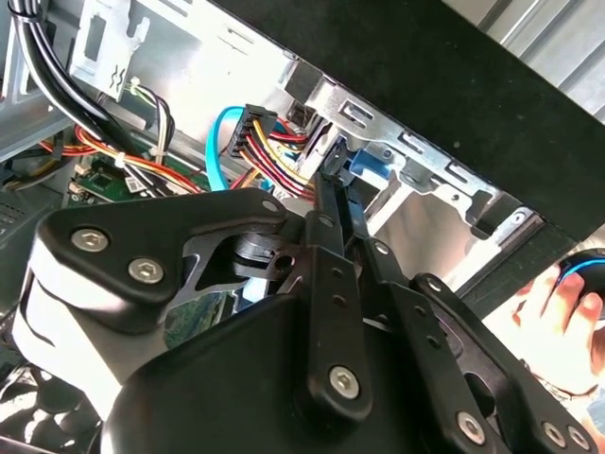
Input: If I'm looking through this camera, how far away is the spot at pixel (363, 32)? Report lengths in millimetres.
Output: 113
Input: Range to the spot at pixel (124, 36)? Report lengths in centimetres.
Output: 22.3
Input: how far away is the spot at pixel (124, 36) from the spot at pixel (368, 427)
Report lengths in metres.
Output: 0.247
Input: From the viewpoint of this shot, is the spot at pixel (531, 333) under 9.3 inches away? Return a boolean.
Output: false
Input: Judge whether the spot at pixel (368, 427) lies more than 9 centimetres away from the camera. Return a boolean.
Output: false
